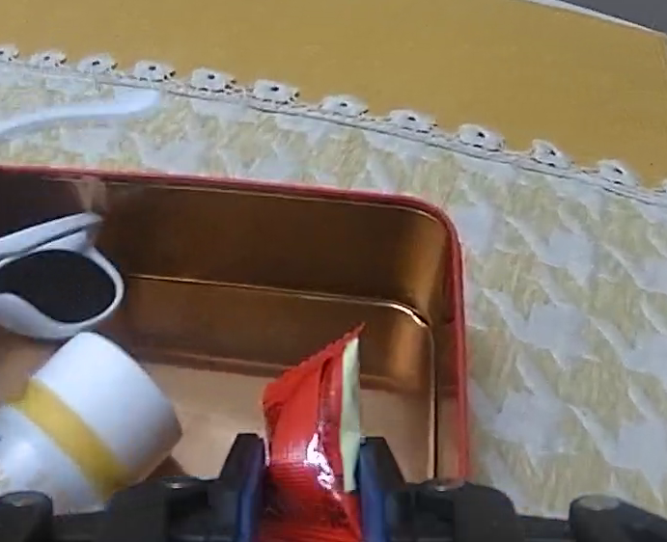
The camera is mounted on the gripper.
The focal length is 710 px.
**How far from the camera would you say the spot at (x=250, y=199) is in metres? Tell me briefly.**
It's 0.228 m away.

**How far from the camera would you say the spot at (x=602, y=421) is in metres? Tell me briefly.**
It's 0.242 m away.

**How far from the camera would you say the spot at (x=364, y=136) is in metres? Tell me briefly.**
It's 0.339 m away.

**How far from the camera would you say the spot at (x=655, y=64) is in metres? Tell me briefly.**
It's 0.410 m away.

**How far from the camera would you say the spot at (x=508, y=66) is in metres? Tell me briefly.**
It's 0.391 m away.

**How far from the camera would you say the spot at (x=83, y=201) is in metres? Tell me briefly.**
It's 0.233 m away.

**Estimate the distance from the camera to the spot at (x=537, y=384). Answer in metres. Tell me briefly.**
About 0.252 m from the camera.

